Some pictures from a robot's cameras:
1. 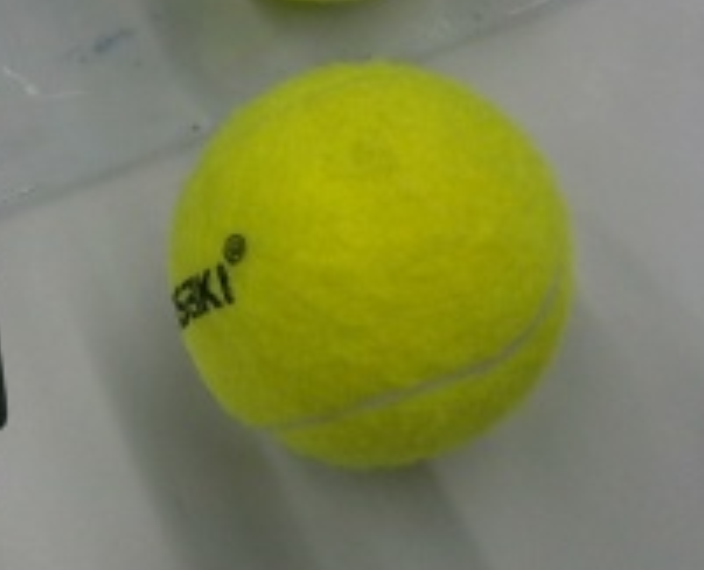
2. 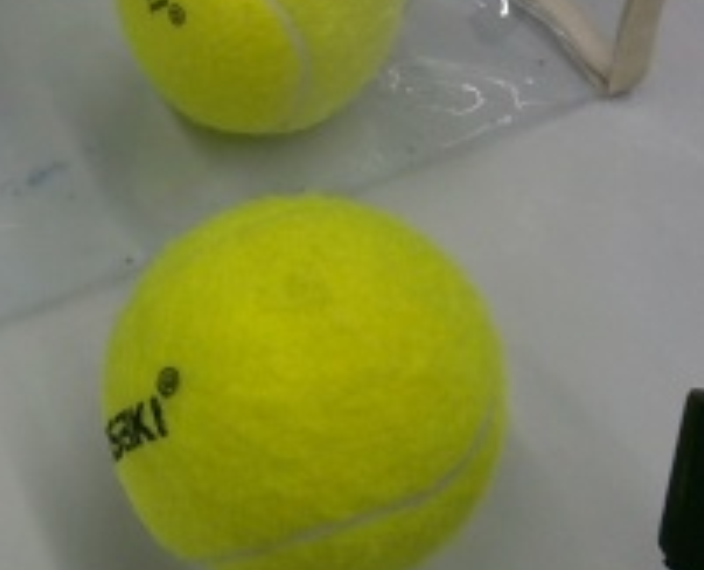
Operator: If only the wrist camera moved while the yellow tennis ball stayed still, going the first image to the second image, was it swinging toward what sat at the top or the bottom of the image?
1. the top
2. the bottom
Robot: 1
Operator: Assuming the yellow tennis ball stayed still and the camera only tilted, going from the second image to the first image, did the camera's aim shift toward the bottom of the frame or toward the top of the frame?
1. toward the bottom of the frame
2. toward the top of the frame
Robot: 1
